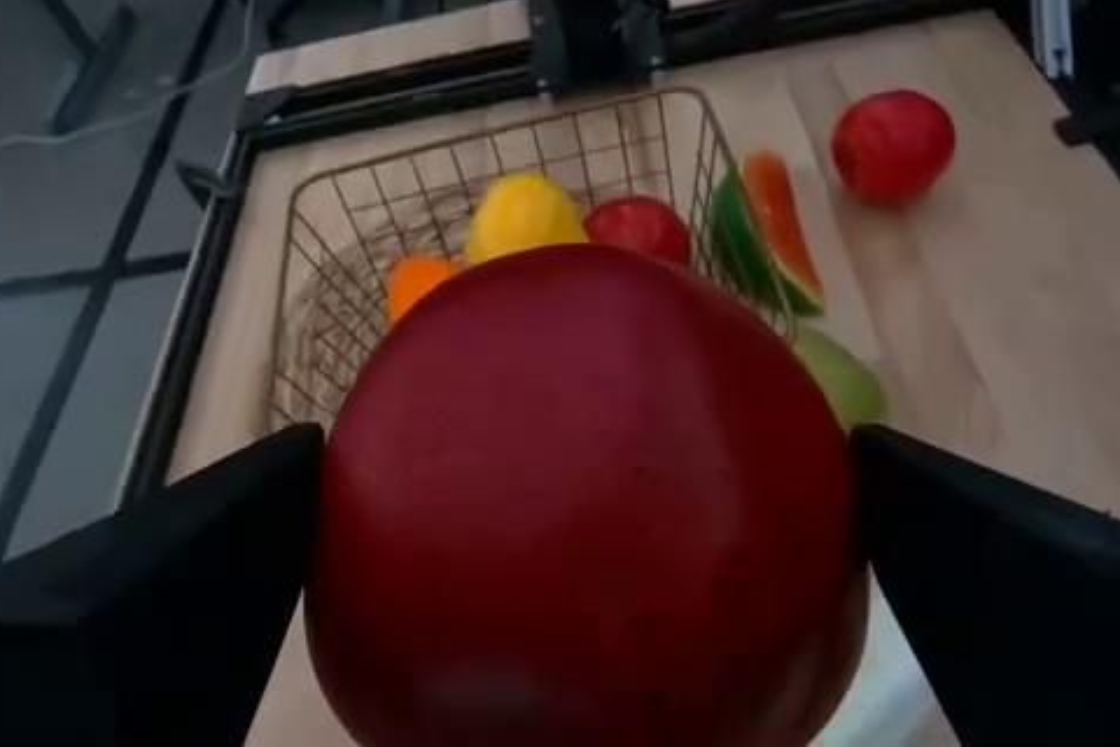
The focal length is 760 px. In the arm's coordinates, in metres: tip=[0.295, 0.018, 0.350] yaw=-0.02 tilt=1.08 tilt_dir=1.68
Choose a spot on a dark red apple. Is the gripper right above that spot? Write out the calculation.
Dark red apple: at (589, 580)
Going straight down, the gripper lands at: (599, 465)
Error right in the image ~ 0.001 m
Error up in the image ~ -0.026 m
Image right, in the arm's axes = (cos(yaw), sin(yaw)) = (cos(-0.02), sin(-0.02)) = (1.000, -0.020)
Image up, in the arm's axes = (-sin(yaw), cos(yaw)) = (0.020, 1.000)
Move = error right * image right + error up * image up = 0.001 * (1.000, -0.020) + (-0.026) * (0.020, 1.000) = (0.000, -0.026) m
New position = tip + move = (0.295, 0.018) + (0.000, -0.026) = (0.295, -0.008) m
Length of the move = sqrt(0.000**2 + (-0.026)**2) = 0.026 m
Lined up (within 0.02 m)? 0.026 >= 0.02, so no
